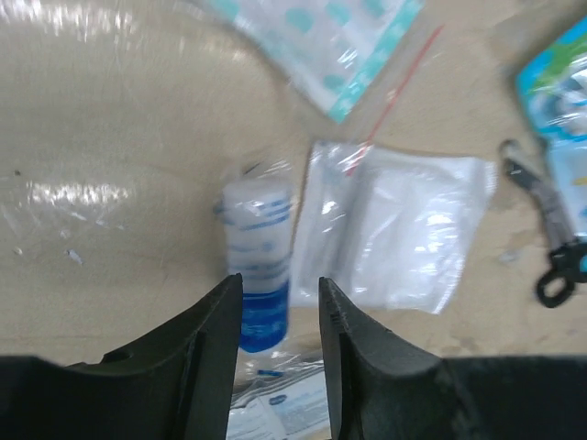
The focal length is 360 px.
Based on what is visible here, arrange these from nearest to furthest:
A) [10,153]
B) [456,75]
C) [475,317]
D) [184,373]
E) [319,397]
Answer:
[184,373]
[10,153]
[456,75]
[319,397]
[475,317]

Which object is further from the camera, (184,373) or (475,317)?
(475,317)

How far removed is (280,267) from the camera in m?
0.16

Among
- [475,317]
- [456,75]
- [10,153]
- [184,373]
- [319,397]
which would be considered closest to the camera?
[184,373]

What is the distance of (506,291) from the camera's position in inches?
9.91

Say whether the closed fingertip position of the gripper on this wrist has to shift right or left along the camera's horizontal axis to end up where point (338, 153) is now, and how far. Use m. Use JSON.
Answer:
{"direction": "right", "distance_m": 0.028}

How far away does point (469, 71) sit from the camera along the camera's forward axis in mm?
187

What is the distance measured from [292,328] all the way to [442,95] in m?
0.15

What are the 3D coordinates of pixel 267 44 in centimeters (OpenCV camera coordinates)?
(-1.3, -7.4, 14.8)

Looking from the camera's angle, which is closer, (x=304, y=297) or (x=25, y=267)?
(x=25, y=267)

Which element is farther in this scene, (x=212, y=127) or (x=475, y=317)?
(x=475, y=317)

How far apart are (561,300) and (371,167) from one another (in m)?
0.20

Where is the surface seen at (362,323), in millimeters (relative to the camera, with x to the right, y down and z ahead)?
(17, 26, 93)

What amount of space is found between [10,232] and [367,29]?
179mm

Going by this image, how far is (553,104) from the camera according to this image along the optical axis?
198mm

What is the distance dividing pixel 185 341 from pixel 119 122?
0.11m

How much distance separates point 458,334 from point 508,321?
45 millimetres

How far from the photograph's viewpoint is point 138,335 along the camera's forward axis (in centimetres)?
18.3

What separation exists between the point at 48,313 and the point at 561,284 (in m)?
0.33

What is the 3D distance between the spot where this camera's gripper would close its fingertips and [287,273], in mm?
24

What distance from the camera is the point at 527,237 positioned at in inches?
9.43

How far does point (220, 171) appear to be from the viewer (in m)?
0.17

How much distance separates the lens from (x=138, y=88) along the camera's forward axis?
0.482ft

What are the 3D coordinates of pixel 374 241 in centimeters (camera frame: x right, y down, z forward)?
(3.8, 0.9, 18.2)

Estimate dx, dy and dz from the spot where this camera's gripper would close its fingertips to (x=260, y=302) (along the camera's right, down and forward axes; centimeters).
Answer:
(-1.0, 1.2, 1.5)

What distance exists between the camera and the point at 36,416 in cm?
3.5

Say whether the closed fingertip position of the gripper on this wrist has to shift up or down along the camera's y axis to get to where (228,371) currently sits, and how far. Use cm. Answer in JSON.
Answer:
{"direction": "down", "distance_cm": 2.3}
